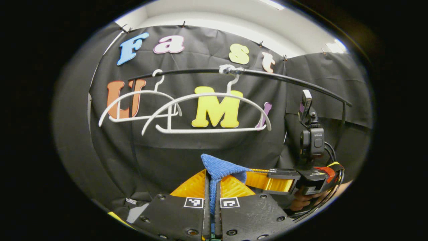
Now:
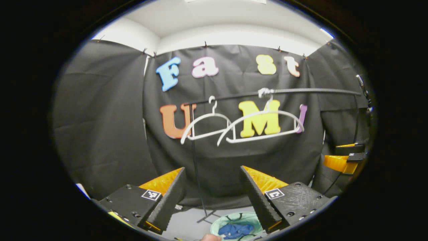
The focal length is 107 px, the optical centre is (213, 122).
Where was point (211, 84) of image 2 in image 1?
[170, 63]
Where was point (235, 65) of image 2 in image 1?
[204, 47]
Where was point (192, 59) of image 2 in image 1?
[162, 35]
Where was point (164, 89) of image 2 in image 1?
[118, 63]
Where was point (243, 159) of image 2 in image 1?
[193, 152]
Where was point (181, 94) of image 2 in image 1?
[133, 70]
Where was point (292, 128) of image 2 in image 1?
[253, 125]
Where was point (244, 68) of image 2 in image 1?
[214, 52]
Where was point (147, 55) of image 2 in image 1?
[123, 31]
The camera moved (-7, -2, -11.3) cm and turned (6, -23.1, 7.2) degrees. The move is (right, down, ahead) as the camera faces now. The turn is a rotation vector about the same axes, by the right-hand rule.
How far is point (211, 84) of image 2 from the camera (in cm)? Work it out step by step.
Same point in image 1: (170, 63)
Lens distortion: too large to triangulate
Depth by eye ≈ 77.9 cm
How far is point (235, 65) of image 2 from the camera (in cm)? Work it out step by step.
Same point in image 1: (204, 47)
Lens distortion: too large to triangulate
Depth by eye ≈ 76.4 cm
